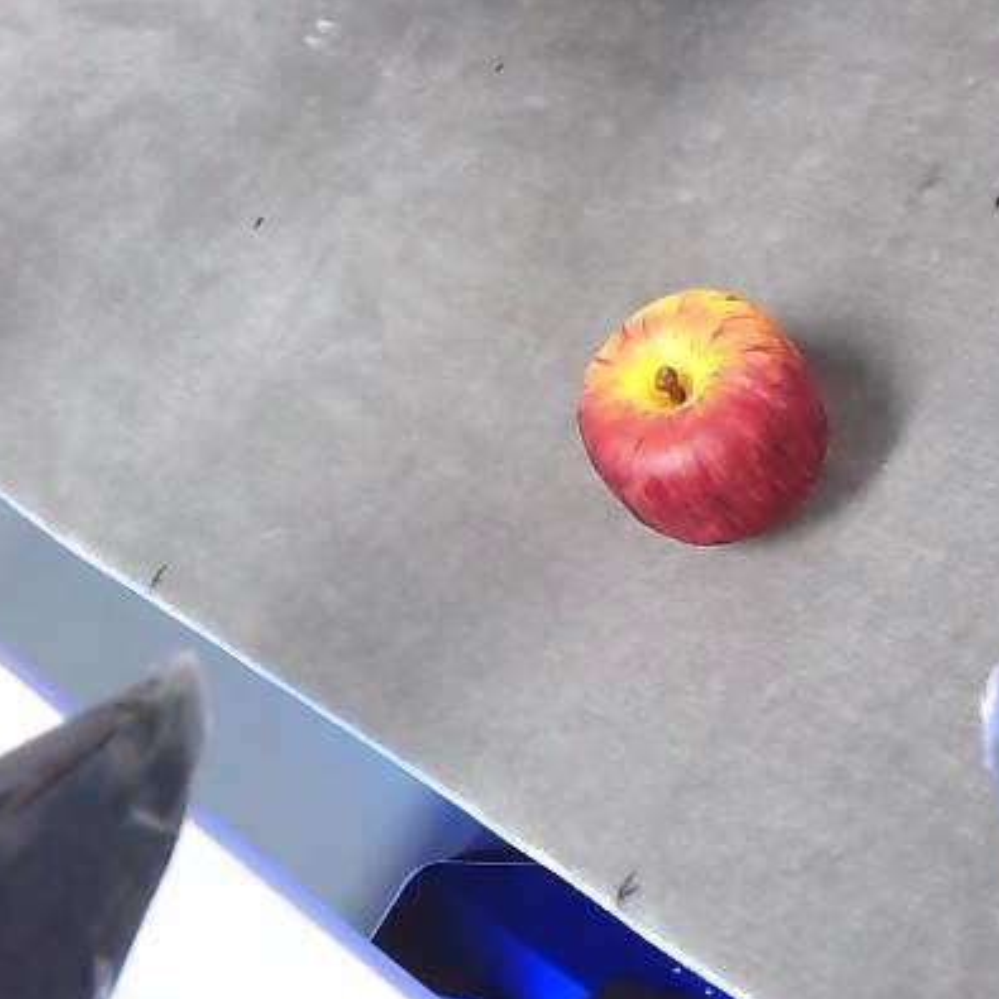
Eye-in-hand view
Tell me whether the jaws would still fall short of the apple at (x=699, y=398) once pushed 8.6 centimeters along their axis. yes
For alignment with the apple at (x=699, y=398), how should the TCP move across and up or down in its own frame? 2.7 centimeters to the right; 2.1 centimeters down
